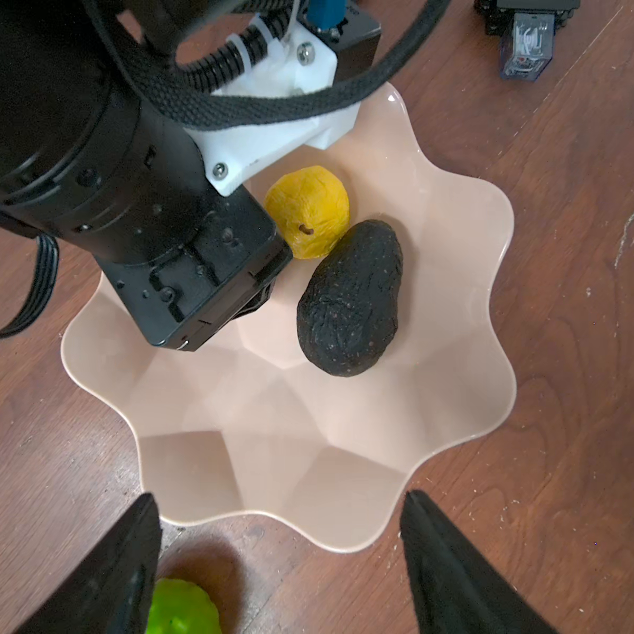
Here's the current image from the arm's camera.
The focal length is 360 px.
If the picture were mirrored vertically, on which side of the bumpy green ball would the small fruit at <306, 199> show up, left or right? right
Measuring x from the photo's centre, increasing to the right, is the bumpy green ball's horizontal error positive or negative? negative
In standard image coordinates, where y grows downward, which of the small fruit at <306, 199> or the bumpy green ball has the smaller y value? the small fruit
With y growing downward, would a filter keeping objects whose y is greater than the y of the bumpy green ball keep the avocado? no
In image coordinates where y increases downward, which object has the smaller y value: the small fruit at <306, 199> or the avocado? the small fruit
